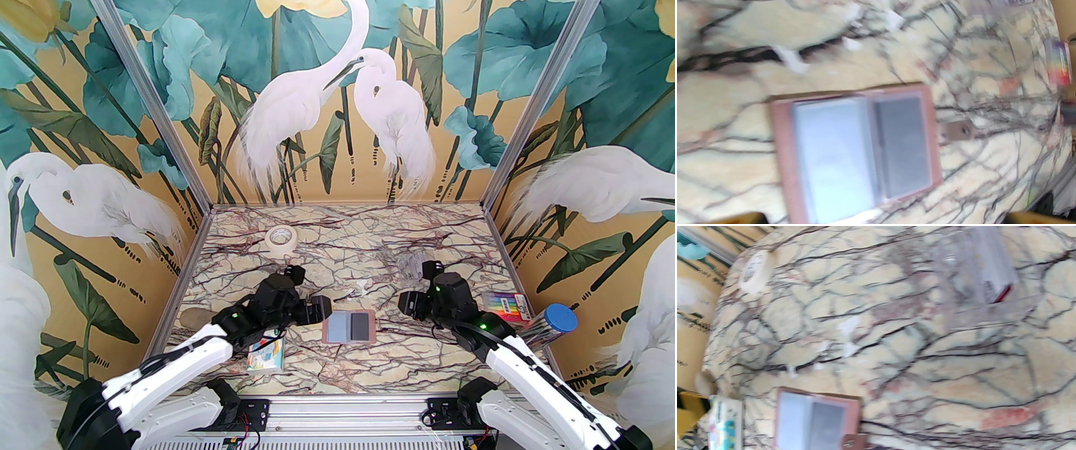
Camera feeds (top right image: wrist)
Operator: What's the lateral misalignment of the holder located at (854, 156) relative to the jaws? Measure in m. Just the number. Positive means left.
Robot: 0.014
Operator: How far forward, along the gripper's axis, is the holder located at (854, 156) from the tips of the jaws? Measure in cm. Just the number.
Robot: 11.8
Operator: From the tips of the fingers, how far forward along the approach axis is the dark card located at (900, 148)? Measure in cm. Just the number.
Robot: 14.2
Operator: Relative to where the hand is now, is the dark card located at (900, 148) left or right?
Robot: right
